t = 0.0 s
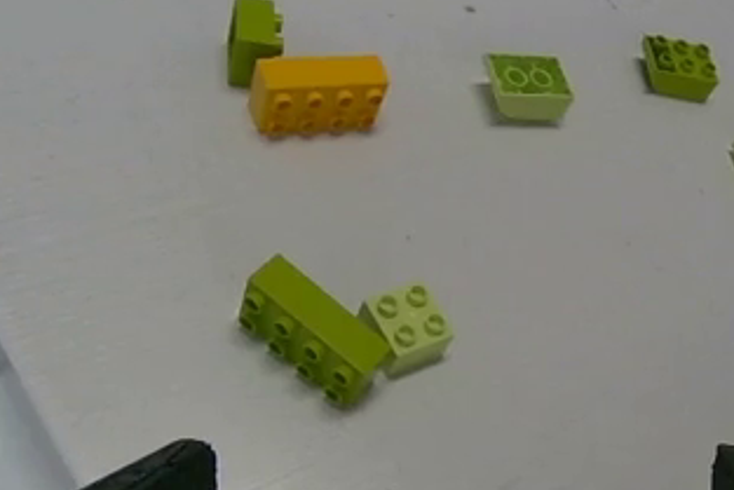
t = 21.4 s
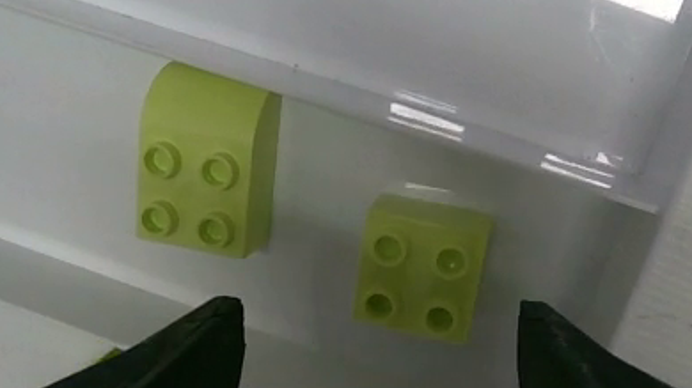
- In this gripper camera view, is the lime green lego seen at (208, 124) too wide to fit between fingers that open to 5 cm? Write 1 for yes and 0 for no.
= 0
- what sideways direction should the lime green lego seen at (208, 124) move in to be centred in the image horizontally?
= right
